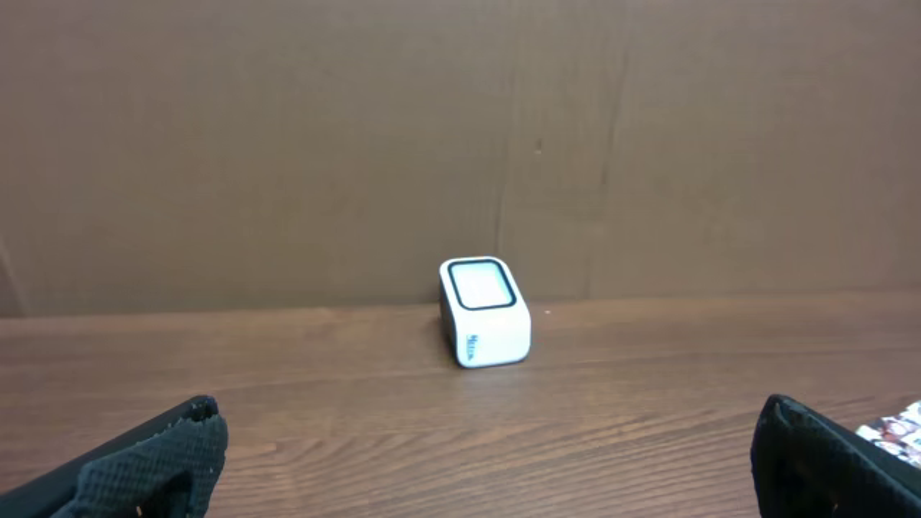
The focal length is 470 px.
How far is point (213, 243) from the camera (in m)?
0.619
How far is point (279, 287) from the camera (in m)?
0.654
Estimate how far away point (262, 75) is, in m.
0.545
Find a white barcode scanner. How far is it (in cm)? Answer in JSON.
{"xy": [484, 310], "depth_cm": 53.5}
